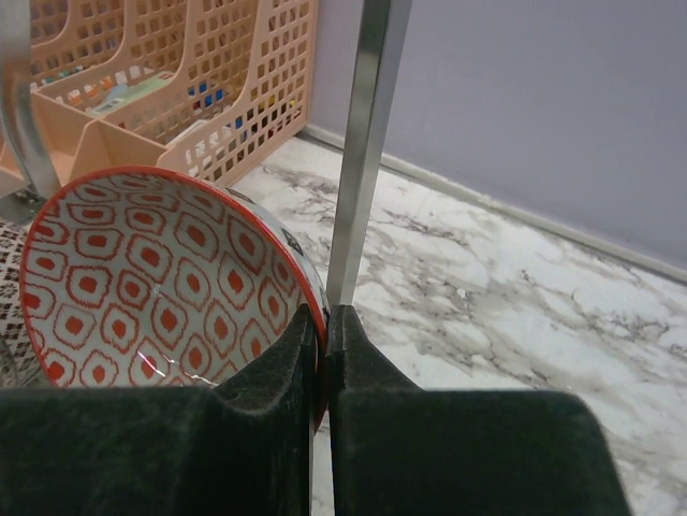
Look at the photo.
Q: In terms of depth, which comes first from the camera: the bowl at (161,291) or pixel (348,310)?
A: pixel (348,310)
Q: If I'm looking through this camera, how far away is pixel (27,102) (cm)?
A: 27.8 centimetres
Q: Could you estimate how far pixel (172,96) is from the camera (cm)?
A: 45.1 centimetres
